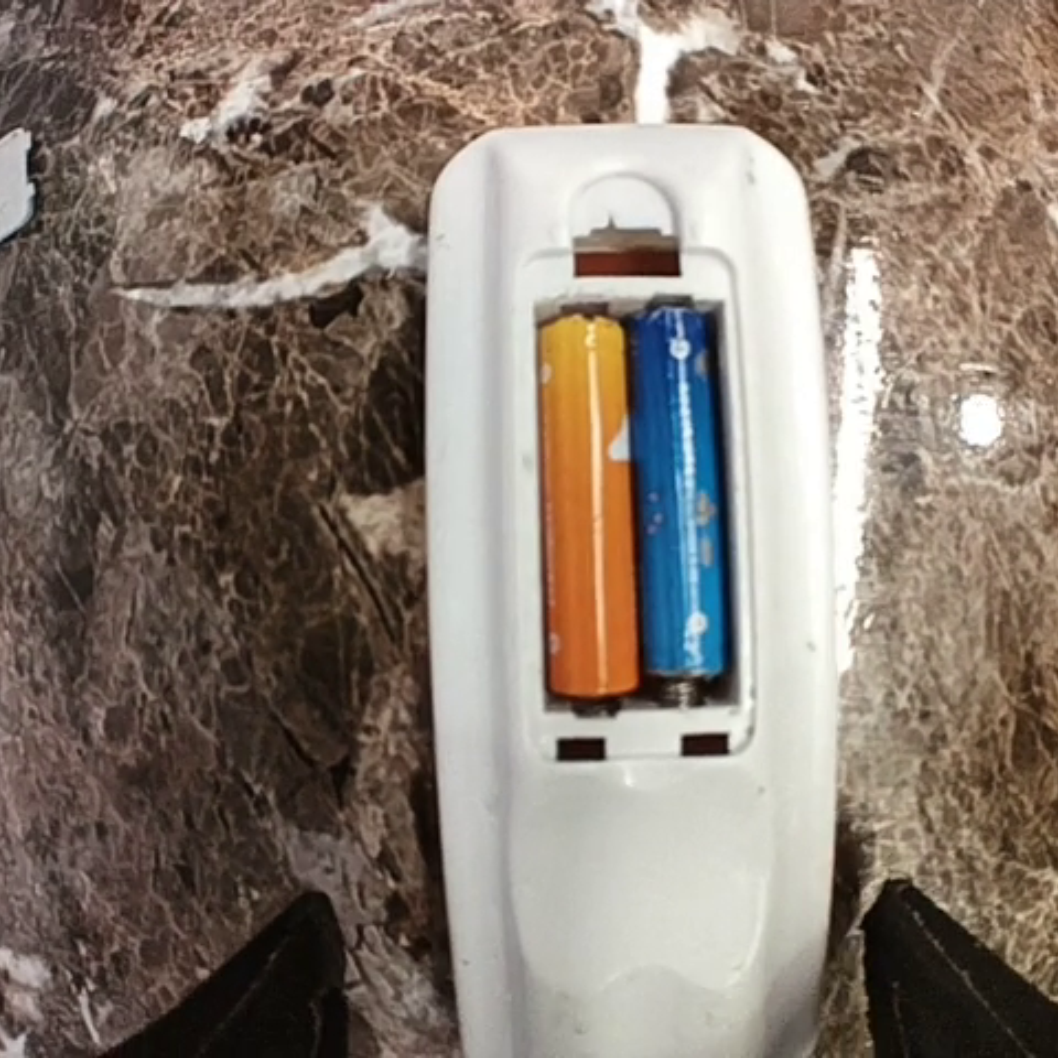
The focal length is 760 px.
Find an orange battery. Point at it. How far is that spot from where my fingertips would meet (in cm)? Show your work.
Where the fingertips would meet: at (608, 932), depth: about 9.2 cm
Orange battery: at (587, 472), depth: about 8.2 cm
Forward = object depth - fingertip depth = 8.2 - 9.2 = -1.0 cm
Right of the fingertips: about -0.3 cm
Down from the fingertips: about -6.0 cm
Total distance = sqrt(forward^2 + right^2 + down^2) = sqrt((-1.0)^2 + (-0.3)^2 + (-6.0)^2) = 6.1 cm
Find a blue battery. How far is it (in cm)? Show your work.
Pixel: (675, 417)
Edges: (669, 306), (688, 698)
Apparent span = sqrt((688 - 669)^2 + (698 - 306)^2) = 392 px
Actual span: about 4.4 cm
Distance = focal length * actual span / apparent span = 760 * 4.4 / 392 = 8.5 cm
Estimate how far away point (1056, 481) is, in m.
0.102
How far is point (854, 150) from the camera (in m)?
0.104
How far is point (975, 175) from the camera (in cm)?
10.4
